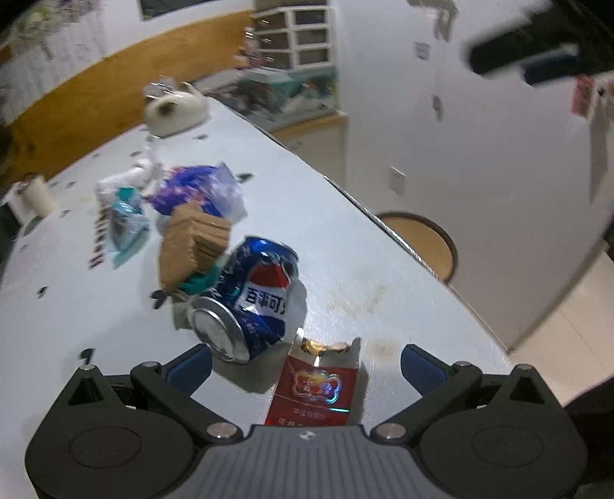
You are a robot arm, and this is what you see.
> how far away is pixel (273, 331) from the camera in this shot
Looks like 21 cm.
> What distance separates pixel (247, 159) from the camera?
Close to 45 cm.
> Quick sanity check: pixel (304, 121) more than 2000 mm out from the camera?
no
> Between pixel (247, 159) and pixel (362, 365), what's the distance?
38 cm or so.
